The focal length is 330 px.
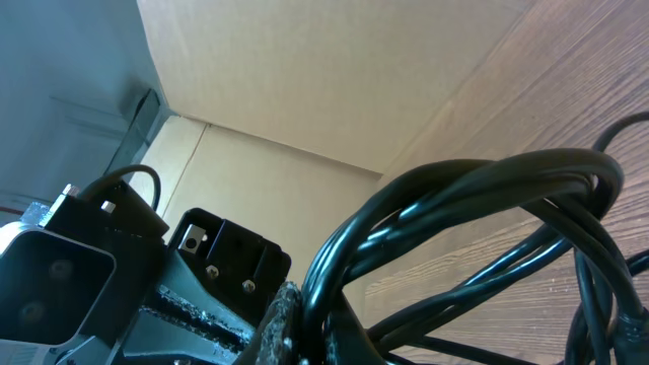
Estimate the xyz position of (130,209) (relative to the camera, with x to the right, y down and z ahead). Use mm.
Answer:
(-130, 19, 222)

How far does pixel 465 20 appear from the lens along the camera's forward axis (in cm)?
61.0

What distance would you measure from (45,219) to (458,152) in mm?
674

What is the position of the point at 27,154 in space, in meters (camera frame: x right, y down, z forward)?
(-2.657, -0.238, 2.946)

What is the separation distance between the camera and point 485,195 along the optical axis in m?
0.08

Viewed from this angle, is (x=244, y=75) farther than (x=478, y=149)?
Yes

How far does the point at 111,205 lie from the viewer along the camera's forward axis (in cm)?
21.1

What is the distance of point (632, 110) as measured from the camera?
1.122 feet

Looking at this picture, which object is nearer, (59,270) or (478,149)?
(59,270)

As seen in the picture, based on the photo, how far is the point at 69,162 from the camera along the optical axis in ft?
10.53

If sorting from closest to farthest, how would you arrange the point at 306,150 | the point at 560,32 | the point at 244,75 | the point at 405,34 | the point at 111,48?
the point at 560,32 < the point at 405,34 < the point at 244,75 < the point at 306,150 < the point at 111,48

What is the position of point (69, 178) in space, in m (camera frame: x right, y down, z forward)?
(-2.464, -0.020, 3.183)

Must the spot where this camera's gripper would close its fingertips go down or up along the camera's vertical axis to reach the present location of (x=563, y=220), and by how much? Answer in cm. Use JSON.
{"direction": "up", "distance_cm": 2.4}

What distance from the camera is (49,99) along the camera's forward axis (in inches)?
116.53

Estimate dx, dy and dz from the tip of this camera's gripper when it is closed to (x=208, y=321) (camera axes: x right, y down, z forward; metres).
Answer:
(-0.044, 0.020, 0.032)

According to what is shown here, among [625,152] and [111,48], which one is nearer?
[625,152]

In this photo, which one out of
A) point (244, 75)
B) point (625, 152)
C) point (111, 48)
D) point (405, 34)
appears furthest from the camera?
point (111, 48)

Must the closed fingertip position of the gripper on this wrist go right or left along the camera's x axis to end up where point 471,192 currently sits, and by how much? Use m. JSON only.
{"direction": "right", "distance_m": 0.035}

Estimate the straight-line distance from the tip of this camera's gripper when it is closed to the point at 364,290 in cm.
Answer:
100.1

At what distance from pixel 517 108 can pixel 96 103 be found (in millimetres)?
3805

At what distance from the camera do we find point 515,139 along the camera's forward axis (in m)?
0.51

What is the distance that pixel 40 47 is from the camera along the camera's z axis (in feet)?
8.94

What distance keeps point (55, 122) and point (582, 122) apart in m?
3.98

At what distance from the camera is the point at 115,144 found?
11.241ft

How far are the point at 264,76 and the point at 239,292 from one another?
77.3cm

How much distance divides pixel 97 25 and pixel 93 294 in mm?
3757

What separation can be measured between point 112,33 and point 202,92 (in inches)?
115.64
